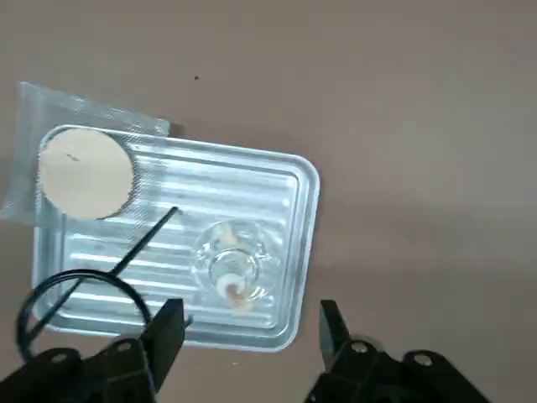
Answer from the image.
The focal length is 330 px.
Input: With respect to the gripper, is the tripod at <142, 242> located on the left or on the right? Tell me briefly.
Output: Left for the tripod at <142, 242>.
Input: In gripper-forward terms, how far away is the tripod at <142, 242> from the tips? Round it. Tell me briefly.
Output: Looks like 16 centimeters.
